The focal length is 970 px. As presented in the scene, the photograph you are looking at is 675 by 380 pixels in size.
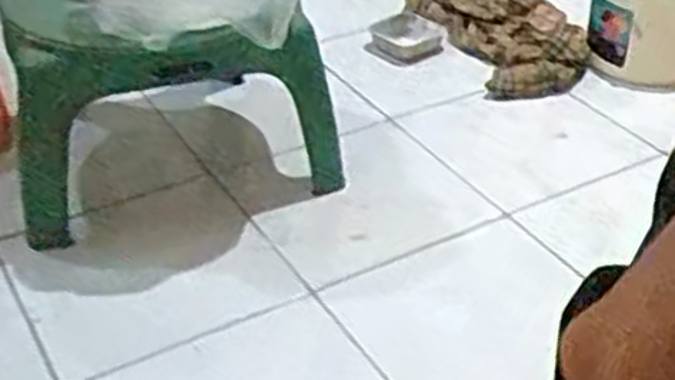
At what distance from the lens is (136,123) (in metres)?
1.251

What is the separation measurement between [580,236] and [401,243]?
0.255 metres

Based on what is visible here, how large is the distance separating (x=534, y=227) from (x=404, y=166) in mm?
192

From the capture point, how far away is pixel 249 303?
111.2cm

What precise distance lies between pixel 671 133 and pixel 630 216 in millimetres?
166

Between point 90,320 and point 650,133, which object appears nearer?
point 90,320

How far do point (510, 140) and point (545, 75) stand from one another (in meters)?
0.173

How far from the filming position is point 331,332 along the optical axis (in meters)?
1.121

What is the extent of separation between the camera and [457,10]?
5.533ft

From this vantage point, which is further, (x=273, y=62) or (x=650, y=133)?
(x=650, y=133)

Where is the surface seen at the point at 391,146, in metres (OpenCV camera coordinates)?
(0.075, -0.060, 1.326)

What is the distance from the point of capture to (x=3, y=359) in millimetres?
1031

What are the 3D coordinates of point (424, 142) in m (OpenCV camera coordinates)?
(0.121, -0.066, 1.340)

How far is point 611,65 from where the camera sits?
4.905ft

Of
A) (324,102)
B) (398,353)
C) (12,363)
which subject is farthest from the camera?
(324,102)

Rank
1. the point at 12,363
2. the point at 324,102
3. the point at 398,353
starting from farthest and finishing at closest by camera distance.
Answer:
the point at 324,102 > the point at 398,353 > the point at 12,363

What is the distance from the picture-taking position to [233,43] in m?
1.158

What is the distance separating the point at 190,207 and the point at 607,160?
1.941 feet

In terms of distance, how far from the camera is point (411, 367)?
1153 millimetres

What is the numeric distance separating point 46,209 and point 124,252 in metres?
0.165

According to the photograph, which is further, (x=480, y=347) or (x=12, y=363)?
(x=480, y=347)

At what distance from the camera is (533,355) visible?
3.926ft

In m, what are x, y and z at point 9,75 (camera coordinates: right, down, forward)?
(-0.479, -0.170, 1.473)
